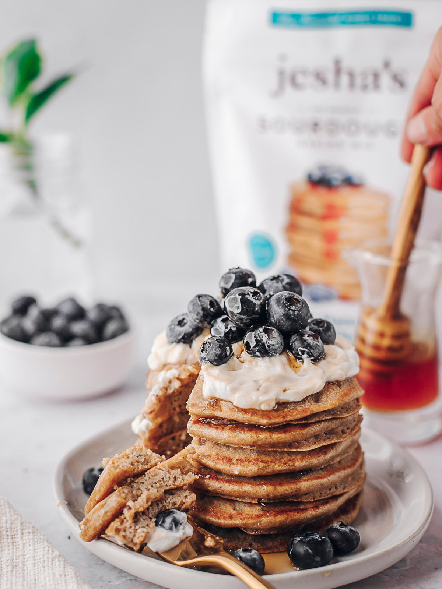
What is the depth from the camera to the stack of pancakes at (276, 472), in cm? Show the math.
Edge pixels: (354, 377), (227, 550)
Actual span across the line of sight ~ 8.9 cm
Apparent span = sqrt((354 - 227)**2 + (550 - 377)**2) = 215 px
Focal length ~ 980 px
Distance from the camera = focal length * actual span / apparent span = 980 * 8.9 / 215 = 40.6 cm
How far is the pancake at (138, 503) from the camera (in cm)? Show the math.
Edge pixels: (80, 537), (189, 446)
Actual span across the line of sight ~ 5.8 cm
Apparent span = sqrt((189 - 80)**2 + (537 - 446)**2) = 142 px
Distance from the camera = focal length * actual span / apparent span = 980 * 5.8 / 142 = 40.0 cm
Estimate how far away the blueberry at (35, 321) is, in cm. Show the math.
Edge pixels: (29, 306), (43, 331)
Actual span across the line of sight ~ 1.7 cm
Apparent span = sqrt((43 - 29)**2 + (331 - 306)**2) = 29 px
Distance from the camera = focal length * actual span / apparent span = 980 * 1.7 / 29 = 57.4 cm
